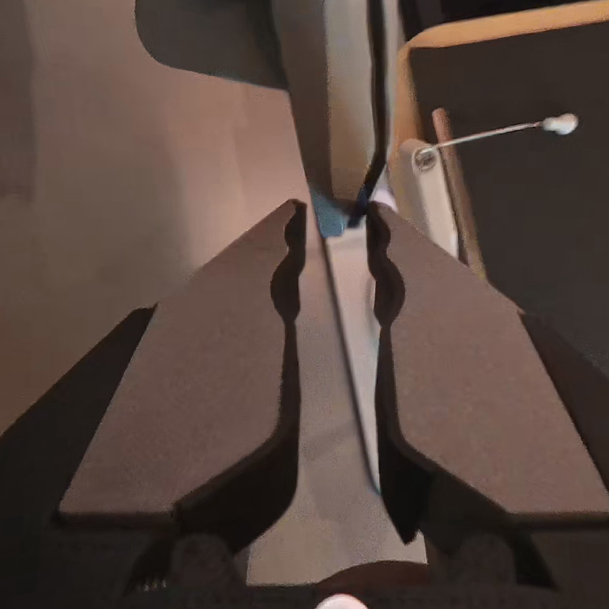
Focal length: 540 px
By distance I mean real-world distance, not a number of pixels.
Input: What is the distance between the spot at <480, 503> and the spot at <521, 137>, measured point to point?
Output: ~26.8cm.
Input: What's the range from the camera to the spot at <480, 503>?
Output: ~6.6cm.
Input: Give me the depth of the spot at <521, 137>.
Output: ~28.6cm.
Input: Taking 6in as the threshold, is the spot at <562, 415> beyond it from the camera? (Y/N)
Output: N.
